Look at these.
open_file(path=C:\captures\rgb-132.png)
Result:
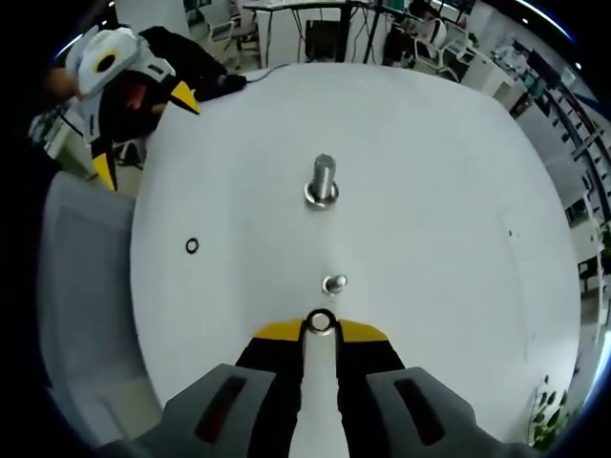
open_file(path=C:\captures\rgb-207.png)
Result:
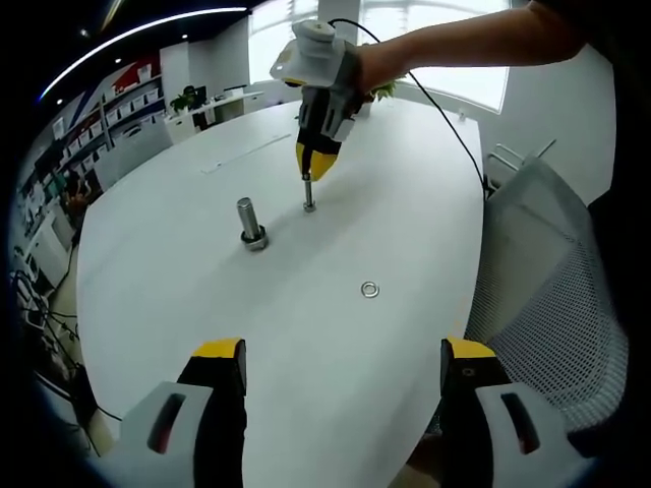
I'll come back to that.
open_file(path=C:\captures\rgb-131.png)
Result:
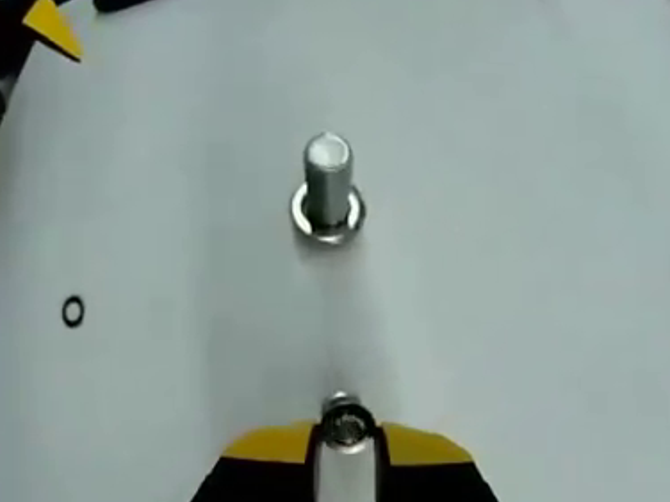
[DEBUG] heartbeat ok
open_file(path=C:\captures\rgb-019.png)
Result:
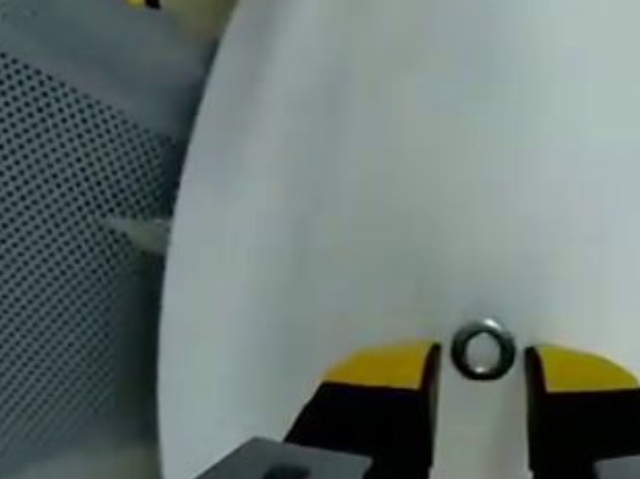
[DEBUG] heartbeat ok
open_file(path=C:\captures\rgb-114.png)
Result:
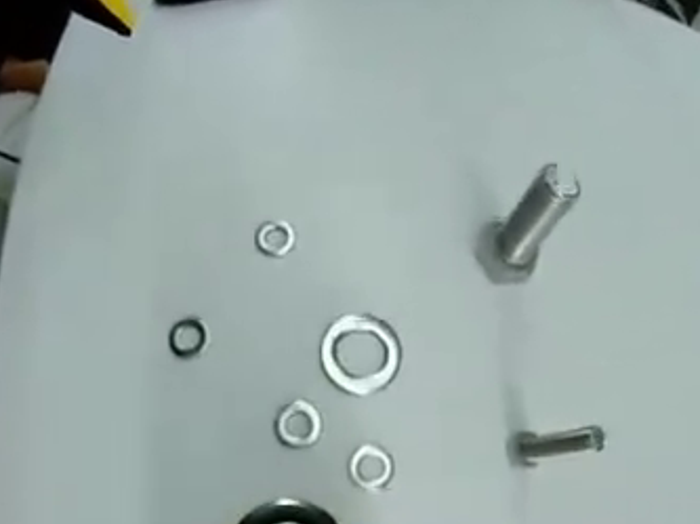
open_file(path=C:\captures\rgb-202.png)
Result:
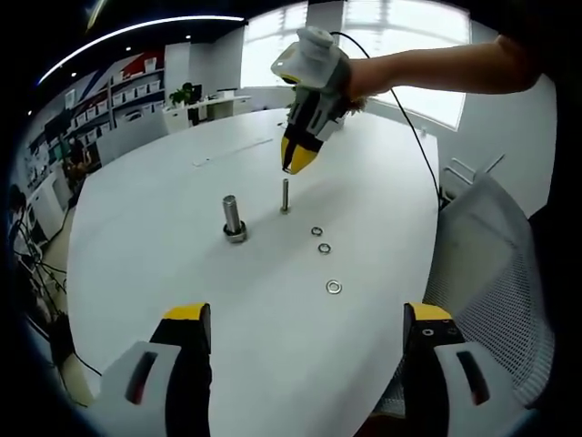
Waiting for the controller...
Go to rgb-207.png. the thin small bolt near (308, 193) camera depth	29.6 centimeters
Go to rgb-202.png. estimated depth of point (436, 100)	144.1 centimeters
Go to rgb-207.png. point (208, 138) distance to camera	64.7 centimeters
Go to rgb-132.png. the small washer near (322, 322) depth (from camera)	12.9 centimeters
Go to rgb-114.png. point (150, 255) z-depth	20.6 centimeters
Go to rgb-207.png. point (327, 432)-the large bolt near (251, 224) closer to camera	point (327, 432)
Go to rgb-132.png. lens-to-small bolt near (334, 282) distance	18.4 centimeters
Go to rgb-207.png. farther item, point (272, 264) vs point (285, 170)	point (285, 170)
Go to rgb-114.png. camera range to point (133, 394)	17.4 centimeters
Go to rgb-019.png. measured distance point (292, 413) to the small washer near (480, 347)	6.5 centimeters
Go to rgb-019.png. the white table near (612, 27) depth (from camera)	11.8 centimeters
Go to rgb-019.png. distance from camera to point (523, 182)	12.4 centimeters
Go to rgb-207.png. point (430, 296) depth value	22.2 centimeters
